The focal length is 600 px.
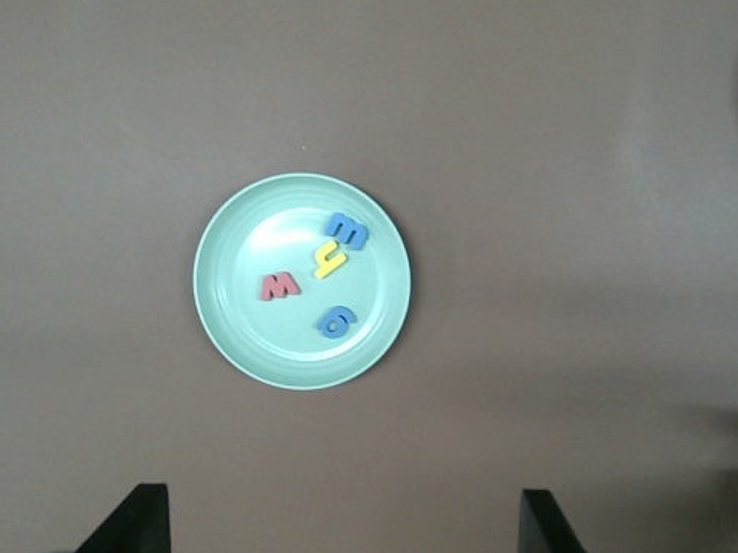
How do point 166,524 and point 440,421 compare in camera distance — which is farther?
point 440,421

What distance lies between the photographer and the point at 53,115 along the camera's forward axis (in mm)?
573

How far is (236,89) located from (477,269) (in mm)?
283

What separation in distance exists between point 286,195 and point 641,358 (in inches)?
14.73

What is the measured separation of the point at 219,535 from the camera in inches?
23.47

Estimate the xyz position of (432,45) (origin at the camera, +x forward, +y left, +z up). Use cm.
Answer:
(55.4, -5.9, 21.3)

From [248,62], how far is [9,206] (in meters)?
0.269

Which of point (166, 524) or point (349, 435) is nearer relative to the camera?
point (166, 524)

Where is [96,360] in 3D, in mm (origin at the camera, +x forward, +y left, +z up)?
(588, 268, -83)

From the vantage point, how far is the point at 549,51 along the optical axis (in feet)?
1.805

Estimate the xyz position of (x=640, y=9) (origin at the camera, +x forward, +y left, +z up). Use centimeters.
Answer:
(54.5, -24.9, 24.5)

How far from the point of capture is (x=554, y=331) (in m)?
0.567

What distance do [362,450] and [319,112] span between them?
328mm

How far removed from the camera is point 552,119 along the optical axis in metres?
0.554

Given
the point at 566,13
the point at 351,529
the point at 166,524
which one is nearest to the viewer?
the point at 166,524

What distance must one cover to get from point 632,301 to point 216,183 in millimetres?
413

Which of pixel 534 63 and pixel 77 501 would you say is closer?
pixel 534 63

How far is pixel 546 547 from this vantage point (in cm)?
12.2

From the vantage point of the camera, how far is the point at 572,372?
1.869 feet

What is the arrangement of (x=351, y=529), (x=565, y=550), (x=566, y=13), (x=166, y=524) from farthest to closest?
(x=351, y=529)
(x=566, y=13)
(x=166, y=524)
(x=565, y=550)

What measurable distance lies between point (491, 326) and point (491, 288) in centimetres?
3.7

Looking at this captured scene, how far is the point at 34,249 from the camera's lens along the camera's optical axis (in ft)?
1.911

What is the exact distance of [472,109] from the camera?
55.6 cm
